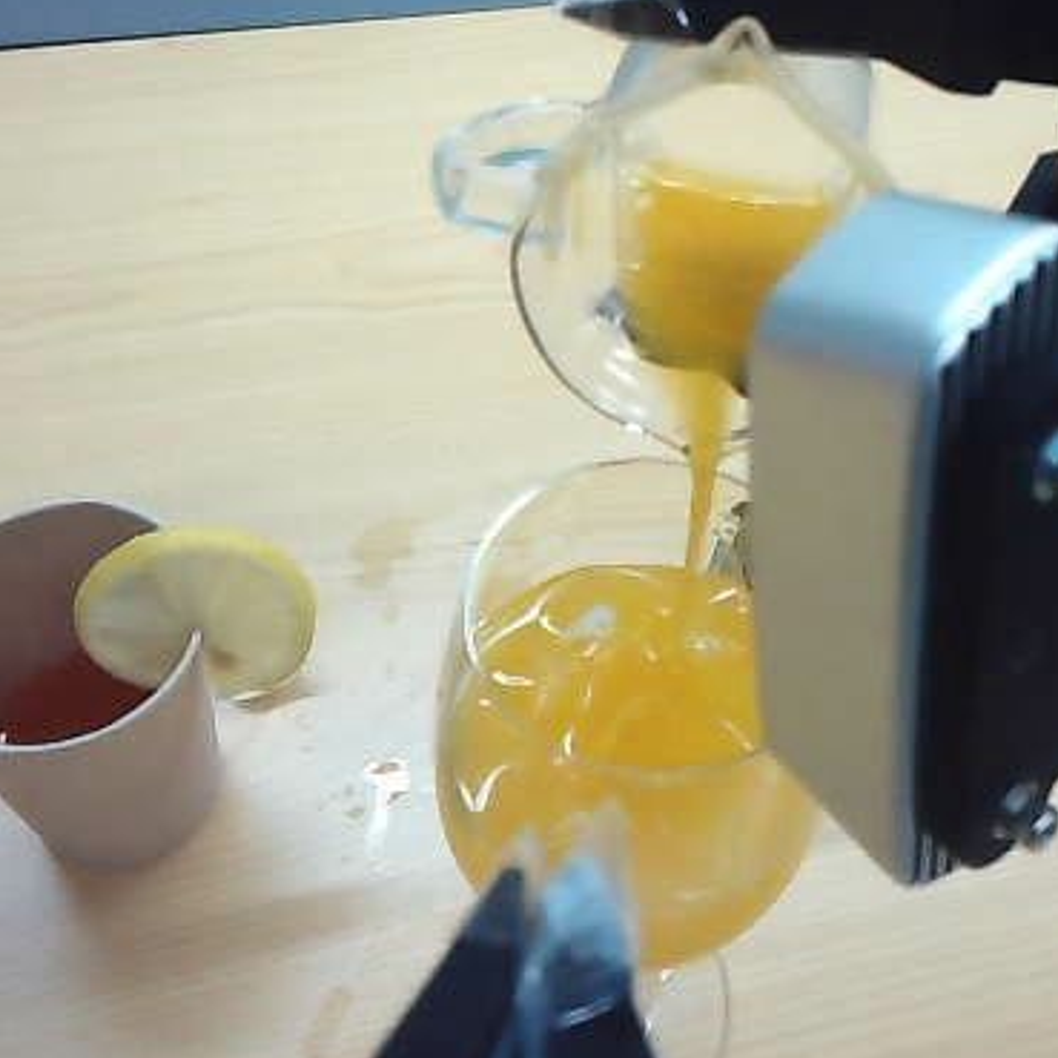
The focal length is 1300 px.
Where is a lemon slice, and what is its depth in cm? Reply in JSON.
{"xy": [196, 603], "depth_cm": 33.1}
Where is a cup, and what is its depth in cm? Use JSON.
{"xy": [680, 242], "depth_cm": 19.9}
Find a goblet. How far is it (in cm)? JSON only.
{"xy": [626, 701], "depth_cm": 24.1}
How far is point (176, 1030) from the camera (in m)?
0.354
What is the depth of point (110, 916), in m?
0.373
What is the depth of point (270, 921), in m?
0.375
